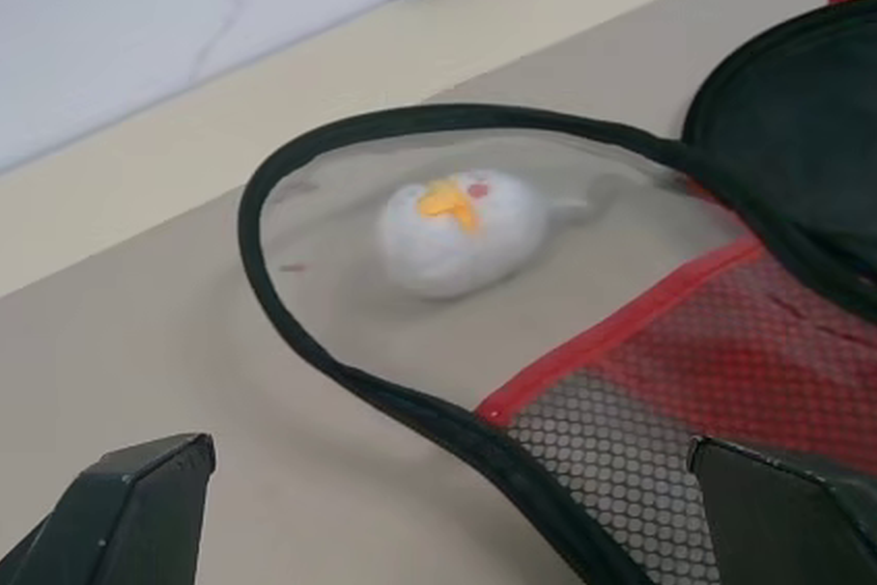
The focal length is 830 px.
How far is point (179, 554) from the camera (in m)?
0.088
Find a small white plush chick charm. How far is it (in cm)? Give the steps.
Position in the image: (455, 233)
Opposite edges: (383, 253), (549, 211)
Size in the image = √((549 − 383)² + (253 − 211)²) = 171 px
Real size ≈ 6.7 cm
Depth = focal length × real size ÷ size in the image = 830 × 6.7 ÷ 171 = 32.5 cm
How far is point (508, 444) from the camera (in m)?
0.207
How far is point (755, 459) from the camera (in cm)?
8.9
